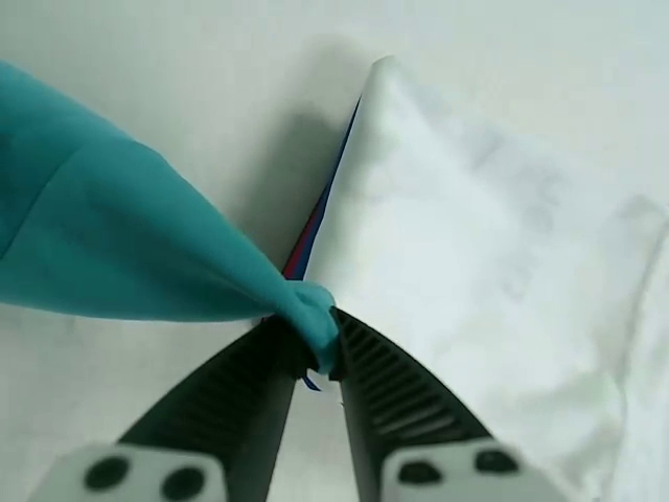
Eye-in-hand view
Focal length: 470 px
the surface at (x=117, y=26) distance to camera: 215 mm
the surface at (x=9, y=318) depth from viewpoint: 201 mm
the surface at (x=378, y=336) depth estimate: 122 mm
point-to-point distance the surface at (x=115, y=288)–the surface at (x=9, y=318): 82 mm
the surface at (x=451, y=383) vs the surface at (x=174, y=475) farther: the surface at (x=451, y=383)
Euclidean distance the surface at (x=620, y=370) to the surface at (x=378, y=336): 124 mm
Euclidean distance the surface at (x=451, y=383) to the surface at (x=117, y=26): 211 mm
